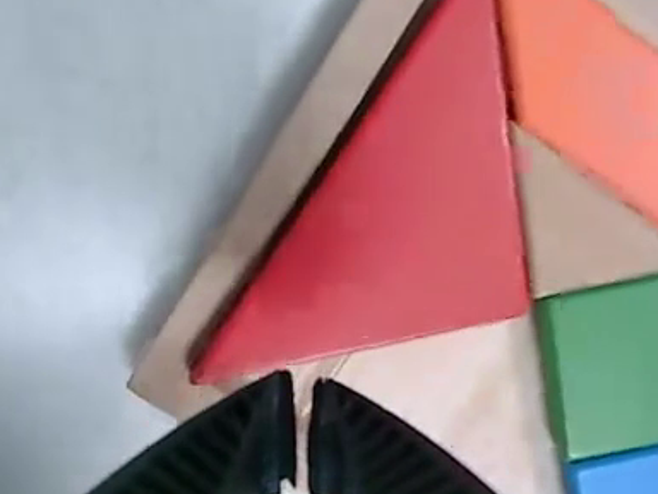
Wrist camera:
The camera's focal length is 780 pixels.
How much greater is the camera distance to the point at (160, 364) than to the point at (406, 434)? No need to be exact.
0.04 m
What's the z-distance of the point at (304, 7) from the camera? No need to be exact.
0.15 m
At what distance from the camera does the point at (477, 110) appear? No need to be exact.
0.14 m
